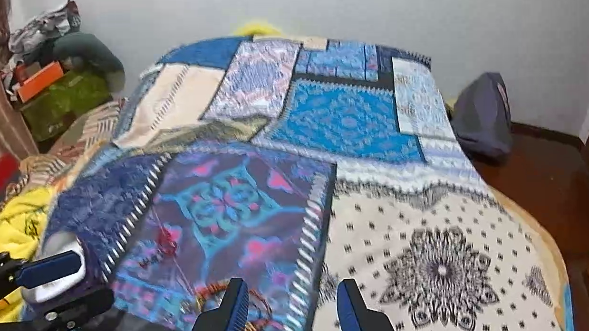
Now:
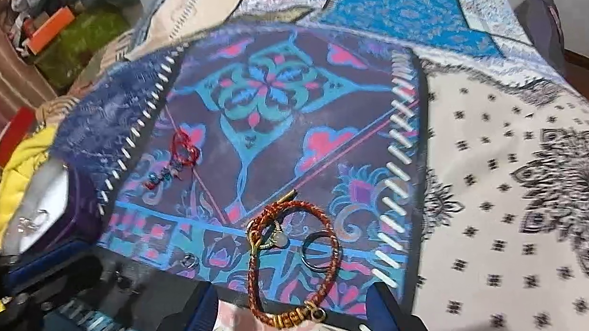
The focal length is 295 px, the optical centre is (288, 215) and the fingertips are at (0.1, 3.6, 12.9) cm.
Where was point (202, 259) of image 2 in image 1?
[179, 316]
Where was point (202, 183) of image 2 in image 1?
[179, 267]
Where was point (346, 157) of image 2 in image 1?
[271, 257]
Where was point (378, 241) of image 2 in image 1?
[288, 309]
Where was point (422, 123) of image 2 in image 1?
[323, 235]
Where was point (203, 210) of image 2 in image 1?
[179, 285]
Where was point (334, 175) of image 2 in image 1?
[263, 268]
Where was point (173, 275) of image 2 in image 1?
[159, 325]
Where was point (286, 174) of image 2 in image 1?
[233, 266]
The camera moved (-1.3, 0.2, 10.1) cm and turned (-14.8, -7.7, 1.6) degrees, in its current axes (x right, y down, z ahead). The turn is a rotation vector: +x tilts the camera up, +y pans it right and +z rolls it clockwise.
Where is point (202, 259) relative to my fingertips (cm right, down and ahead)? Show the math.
Match in image 1: (179, 316)
Lens distortion: too large to triangulate
Estimated depth ≈ 16.2 cm
Right of the camera ≈ -4.9 cm
Down from the camera ≈ 2.5 cm
From the fingertips = (right, down, depth) − fingertips = (-4.9, 2.5, 16.2) − (0.1, 3.6, 12.9) = (-5.0, -1.1, 3.3) cm
If I closed now, would that point be between the fingertips? no
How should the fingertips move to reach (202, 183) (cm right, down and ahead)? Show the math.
Match in image 1: (179, 267)
Lens distortion: too large to triangulate
Estimated depth ≈ 18.0 cm
Right of the camera ≈ -5.5 cm
Down from the camera ≈ -2.1 cm
From the fingertips = (right, down, depth) − fingertips = (-5.5, -2.1, 18.0) − (0.1, 3.6, 12.9) = (-5.6, -5.7, 5.1) cm
If I closed now, would that point be between the fingertips? no
